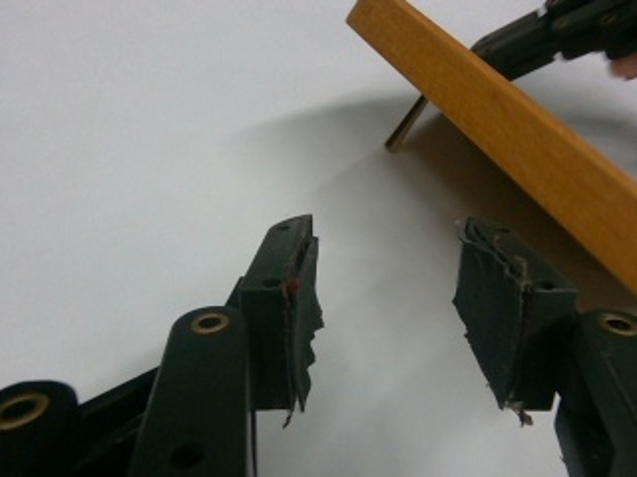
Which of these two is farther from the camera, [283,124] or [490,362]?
[283,124]

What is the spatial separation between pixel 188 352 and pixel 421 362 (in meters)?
0.116

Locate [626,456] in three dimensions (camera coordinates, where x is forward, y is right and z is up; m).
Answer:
(0.052, 0.039, -0.028)

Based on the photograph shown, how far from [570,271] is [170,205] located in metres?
0.189

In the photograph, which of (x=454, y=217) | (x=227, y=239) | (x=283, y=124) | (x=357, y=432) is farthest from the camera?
(x=283, y=124)

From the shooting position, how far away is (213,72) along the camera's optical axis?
0.869 feet

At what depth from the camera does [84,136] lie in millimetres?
220

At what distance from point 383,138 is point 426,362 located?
13.3 centimetres

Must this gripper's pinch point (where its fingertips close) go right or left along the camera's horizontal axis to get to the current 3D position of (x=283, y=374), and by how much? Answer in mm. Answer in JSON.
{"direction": "left", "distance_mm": 24}

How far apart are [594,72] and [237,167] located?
0.297 meters

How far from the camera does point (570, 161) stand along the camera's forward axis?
0.136m

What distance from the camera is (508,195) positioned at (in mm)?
226

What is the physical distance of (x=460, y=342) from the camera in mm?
169

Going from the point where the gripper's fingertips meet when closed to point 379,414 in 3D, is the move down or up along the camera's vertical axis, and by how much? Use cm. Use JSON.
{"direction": "down", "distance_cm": 5.4}

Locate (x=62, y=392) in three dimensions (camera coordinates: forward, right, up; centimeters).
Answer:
(6.3, -3.6, -2.2)

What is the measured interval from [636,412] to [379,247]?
146 mm

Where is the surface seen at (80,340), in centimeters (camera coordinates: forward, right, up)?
(15.6, -8.3, -3.6)

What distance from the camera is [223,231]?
0.191 m

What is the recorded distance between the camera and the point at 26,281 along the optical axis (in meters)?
0.168

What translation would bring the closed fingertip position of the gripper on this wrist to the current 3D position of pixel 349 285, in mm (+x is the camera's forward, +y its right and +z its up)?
(69, -4, -12)

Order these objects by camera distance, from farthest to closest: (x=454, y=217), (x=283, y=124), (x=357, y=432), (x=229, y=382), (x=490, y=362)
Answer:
(x=283, y=124), (x=454, y=217), (x=357, y=432), (x=490, y=362), (x=229, y=382)

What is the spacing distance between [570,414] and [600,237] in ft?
0.271

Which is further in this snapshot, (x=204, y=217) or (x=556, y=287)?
(x=204, y=217)

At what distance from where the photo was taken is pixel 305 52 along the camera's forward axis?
291 mm

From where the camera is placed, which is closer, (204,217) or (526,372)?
(526,372)

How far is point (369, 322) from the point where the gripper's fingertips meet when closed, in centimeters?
6.4

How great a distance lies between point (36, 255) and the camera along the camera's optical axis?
176 millimetres
